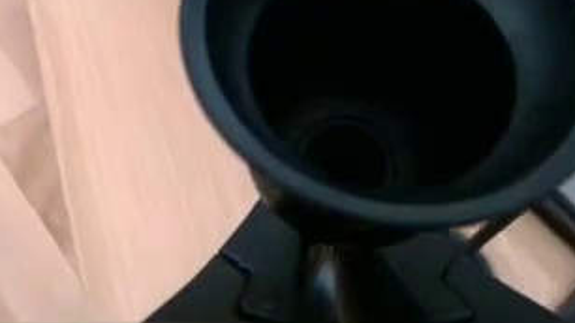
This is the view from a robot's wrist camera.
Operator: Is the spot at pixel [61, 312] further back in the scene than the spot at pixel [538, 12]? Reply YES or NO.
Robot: YES
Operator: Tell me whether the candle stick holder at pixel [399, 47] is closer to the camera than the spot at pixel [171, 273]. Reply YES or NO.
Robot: YES
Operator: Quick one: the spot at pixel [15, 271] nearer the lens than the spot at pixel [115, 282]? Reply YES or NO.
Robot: NO
